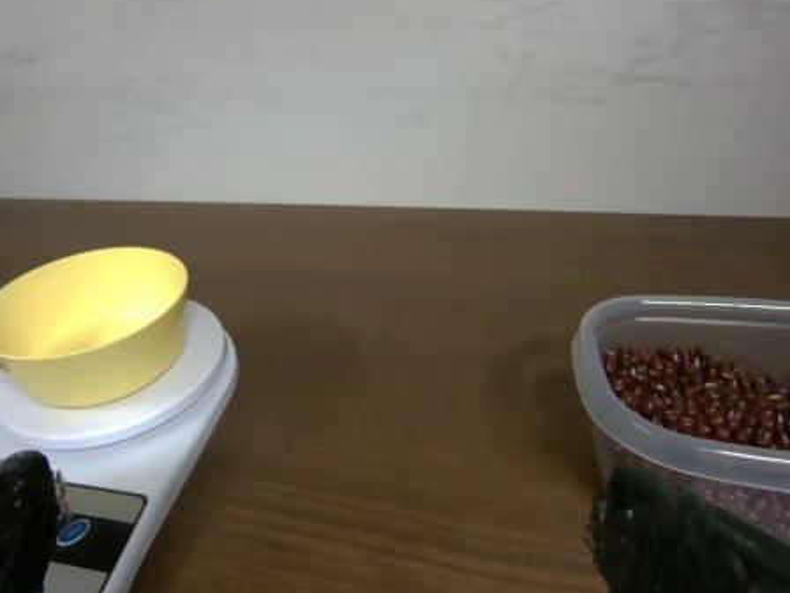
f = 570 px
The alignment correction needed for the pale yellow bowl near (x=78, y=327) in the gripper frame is 172 mm to the left and 118 mm down.
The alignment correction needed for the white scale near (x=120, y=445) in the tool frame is 118 mm to the left and 143 mm down.
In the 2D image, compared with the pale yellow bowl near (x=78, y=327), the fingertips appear lower.
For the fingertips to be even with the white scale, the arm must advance 173 mm.
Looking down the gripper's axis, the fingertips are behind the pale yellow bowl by 259 mm.
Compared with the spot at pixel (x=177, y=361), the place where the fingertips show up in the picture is lower.
